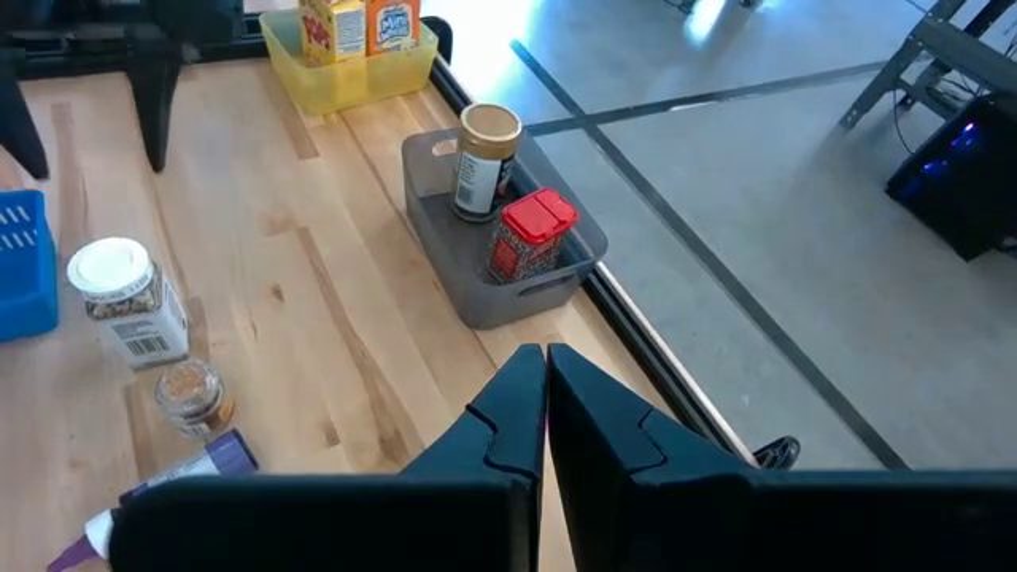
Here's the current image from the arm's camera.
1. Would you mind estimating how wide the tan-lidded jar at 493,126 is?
around 5.0 cm
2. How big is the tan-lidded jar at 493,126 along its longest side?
around 11.6 cm
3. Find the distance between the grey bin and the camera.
around 44.5 cm
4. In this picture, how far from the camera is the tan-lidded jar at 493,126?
around 48.5 cm
